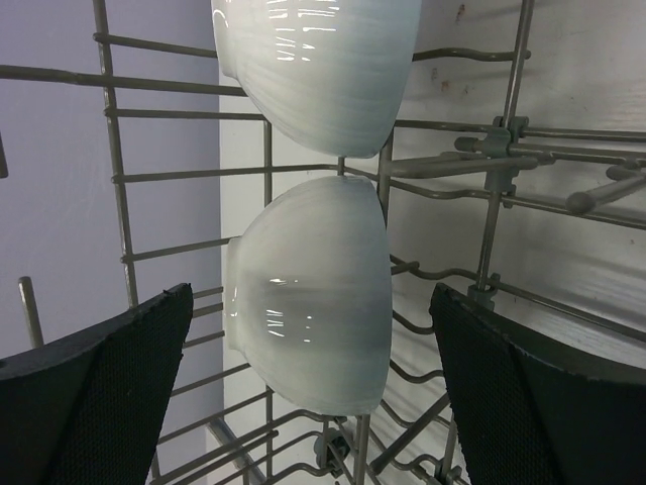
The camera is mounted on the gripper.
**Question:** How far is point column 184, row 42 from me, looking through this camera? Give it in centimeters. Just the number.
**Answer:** 44.0

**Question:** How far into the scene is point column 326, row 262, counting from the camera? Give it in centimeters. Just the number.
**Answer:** 14.2

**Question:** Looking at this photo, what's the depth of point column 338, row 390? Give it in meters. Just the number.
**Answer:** 0.153

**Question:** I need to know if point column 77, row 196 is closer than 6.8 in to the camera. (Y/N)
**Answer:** N

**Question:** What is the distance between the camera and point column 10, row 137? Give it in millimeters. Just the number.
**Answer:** 374

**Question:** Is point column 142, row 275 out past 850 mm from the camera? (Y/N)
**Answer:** N

